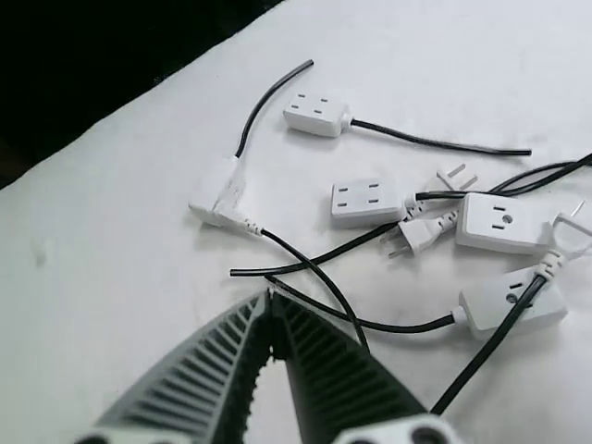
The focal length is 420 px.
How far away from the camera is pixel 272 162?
13.72 inches

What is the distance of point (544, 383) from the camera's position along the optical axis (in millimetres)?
223

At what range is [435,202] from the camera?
0.920ft

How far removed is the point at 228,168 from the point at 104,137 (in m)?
0.181

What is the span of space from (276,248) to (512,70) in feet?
0.746

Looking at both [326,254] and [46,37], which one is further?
[46,37]

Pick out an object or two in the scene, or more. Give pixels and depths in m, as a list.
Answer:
- loose plug [421,230]: 0.270 m
- angled white plug [218,199]: 0.311 m

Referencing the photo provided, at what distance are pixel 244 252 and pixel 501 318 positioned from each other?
0.581ft

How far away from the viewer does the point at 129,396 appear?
0.085m

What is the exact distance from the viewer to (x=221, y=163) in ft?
1.087

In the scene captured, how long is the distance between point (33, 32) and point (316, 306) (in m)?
0.562

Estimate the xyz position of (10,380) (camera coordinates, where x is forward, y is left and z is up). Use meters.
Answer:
(0.325, 0.223, -0.124)

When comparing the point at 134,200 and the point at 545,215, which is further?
the point at 134,200

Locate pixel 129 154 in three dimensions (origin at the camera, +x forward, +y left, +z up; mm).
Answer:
(406, 162, 66)

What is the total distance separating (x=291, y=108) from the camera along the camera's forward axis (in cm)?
34.1

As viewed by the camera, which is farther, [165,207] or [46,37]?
[46,37]

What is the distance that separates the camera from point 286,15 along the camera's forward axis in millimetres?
436

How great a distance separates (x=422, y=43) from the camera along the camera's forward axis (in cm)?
36.3
